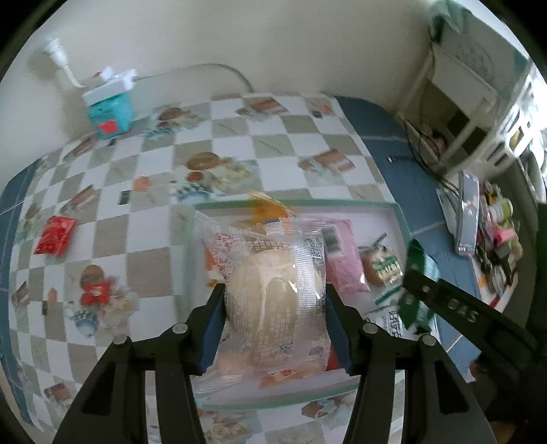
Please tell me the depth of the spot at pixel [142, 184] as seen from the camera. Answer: The z-distance from the camera to the spot at pixel [142, 184] is 0.271 meters.
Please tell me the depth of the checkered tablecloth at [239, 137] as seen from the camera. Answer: The z-distance from the camera to the checkered tablecloth at [239, 137] is 0.330 meters.
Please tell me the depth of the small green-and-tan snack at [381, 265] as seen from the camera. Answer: The z-distance from the camera to the small green-and-tan snack at [381, 265] is 0.238 meters.
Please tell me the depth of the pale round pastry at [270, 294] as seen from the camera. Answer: The z-distance from the camera to the pale round pastry at [270, 294] is 0.101 meters.
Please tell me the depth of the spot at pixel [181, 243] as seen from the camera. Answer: The z-distance from the camera to the spot at pixel [181, 243] is 0.244 meters.
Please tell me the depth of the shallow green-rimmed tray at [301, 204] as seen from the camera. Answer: The z-distance from the camera to the shallow green-rimmed tray at [301, 204] is 0.262 meters.
